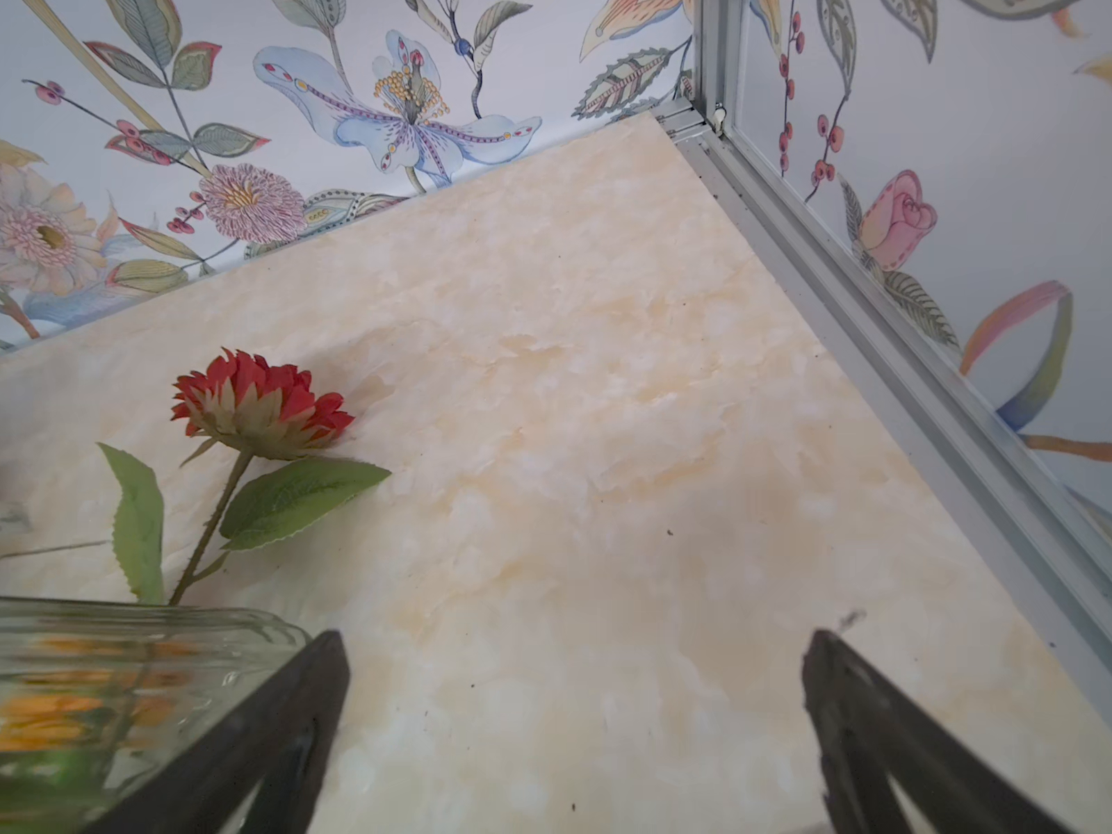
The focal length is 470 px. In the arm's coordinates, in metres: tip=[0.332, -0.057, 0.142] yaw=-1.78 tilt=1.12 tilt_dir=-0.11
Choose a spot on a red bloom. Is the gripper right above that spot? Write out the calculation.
Red bloom: at (249, 404)
Where the gripper would land: (639, 723)
Gap right in the picture ≈ -0.202 m
Gap up in the picture ≈ 0.138 m
Picture right, in the arm's axes = (cos(yaw), sin(yaw)) = (cos(-1.78), sin(-1.78)) = (-0.208, -0.978)
Picture up, in the arm's axes = (-sin(yaw), cos(yaw)) = (0.978, -0.208)
Move = gap right × picture right + gap up × picture up = -0.202 × (-0.208, -0.978) + 0.138 × (0.978, -0.208) = (0.177, 0.169) m
Target = tip + move = (0.332, -0.057) + (0.177, 0.169) = (0.509, 0.112) m
Distance to move = √(0.177² + 0.169²) = 0.245 m
Lined up (within 0.02 m)? 0.245 ≥ 0.02, so no
